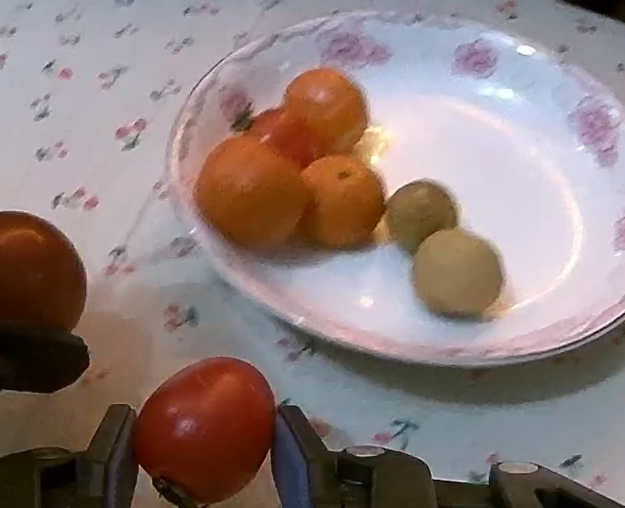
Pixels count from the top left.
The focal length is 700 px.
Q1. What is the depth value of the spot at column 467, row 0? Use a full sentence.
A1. The distance between the lens and the spot at column 467, row 0 is 367 mm.

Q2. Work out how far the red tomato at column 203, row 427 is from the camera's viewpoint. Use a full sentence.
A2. From where the picture was taken, the red tomato at column 203, row 427 is about 135 mm away.

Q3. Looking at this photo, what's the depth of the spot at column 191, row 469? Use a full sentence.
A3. The camera is separated from the spot at column 191, row 469 by 135 mm.

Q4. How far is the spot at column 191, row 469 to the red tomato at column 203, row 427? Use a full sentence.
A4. Going straight from the spot at column 191, row 469 to the red tomato at column 203, row 427 covers 9 mm.

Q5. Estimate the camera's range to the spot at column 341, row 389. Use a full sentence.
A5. The distance between the lens and the spot at column 341, row 389 is 211 mm.

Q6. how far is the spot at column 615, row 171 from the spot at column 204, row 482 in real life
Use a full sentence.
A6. The estimated distance from the spot at column 615, row 171 to the spot at column 204, row 482 is 195 mm.

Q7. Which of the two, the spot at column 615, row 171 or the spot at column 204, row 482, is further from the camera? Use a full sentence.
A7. Of the pair the spot at column 615, row 171 and the spot at column 204, row 482, the one farther out is the spot at column 615, row 171.

